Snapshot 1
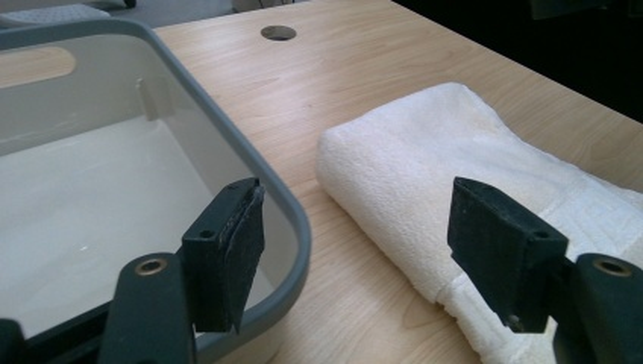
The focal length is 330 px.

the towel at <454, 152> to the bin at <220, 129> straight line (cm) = 15.6
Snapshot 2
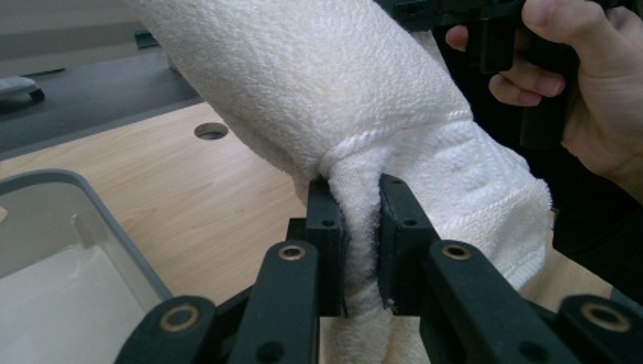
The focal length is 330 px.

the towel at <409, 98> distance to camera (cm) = 11.0
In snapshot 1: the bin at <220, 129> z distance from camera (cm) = 18.1
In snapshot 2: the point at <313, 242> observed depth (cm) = 7.8
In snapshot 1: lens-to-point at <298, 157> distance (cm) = 29.0
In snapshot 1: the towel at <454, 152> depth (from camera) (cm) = 22.9
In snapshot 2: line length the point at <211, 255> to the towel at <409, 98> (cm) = 28.1
